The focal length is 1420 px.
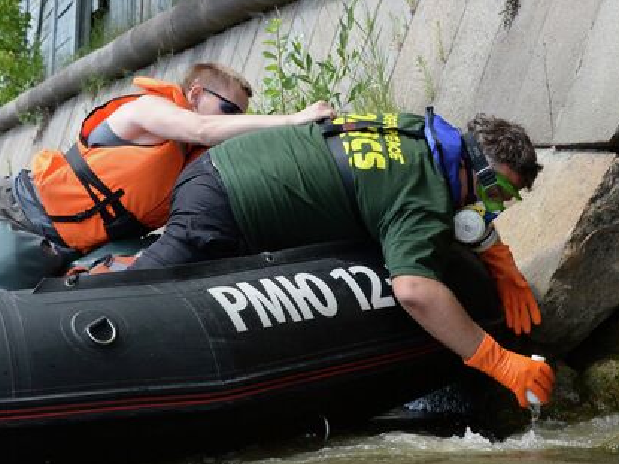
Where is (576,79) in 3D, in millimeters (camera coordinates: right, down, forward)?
(1017, -579, 5411)

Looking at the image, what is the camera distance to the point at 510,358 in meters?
4.64

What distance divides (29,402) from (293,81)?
2.90 metres

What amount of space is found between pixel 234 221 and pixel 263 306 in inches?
18.3

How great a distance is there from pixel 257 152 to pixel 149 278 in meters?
0.61

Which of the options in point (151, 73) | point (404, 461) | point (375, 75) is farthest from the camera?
point (151, 73)

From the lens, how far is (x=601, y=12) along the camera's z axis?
540cm

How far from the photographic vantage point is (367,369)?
4.76 meters

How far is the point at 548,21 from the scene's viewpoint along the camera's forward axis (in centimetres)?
575

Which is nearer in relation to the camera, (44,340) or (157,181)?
(44,340)

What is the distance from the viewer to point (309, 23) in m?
8.58

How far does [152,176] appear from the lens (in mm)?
5267

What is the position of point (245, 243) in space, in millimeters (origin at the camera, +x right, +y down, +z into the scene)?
(-227, 42, 5035)

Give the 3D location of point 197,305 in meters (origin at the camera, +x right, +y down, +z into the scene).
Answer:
(-0.36, 0.23, 4.57)

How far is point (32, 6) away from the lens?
19644 mm

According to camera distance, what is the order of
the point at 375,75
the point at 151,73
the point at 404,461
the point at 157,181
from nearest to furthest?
the point at 404,461, the point at 157,181, the point at 375,75, the point at 151,73

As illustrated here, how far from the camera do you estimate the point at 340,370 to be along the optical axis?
4710 millimetres

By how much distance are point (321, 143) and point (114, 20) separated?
10.2 meters

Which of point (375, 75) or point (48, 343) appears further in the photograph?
point (375, 75)

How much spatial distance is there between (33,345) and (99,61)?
33.1 feet

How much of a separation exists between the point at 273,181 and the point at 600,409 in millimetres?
1443

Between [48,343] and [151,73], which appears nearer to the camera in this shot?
[48,343]

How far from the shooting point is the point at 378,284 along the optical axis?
4819 millimetres
